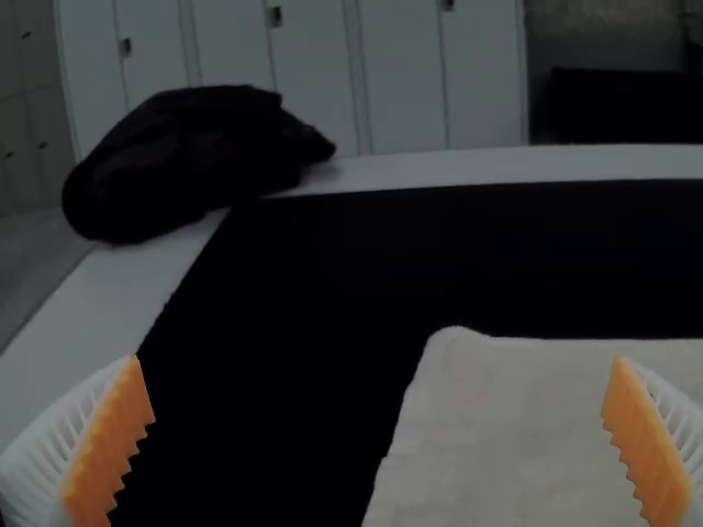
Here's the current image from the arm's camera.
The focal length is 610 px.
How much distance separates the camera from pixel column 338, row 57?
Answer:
about 3.345 meters
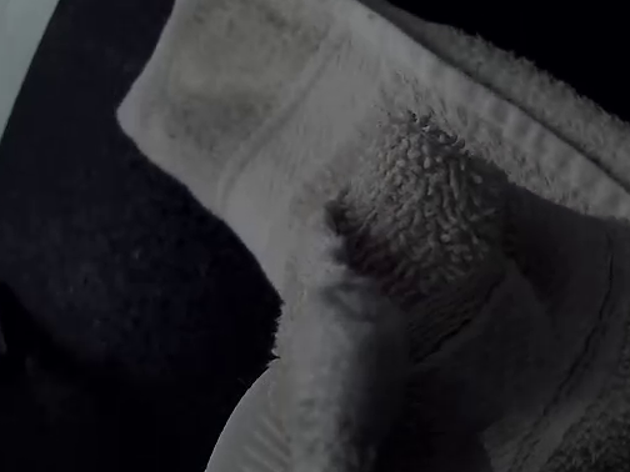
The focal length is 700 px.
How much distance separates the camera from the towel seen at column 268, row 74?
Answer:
about 0.218 meters
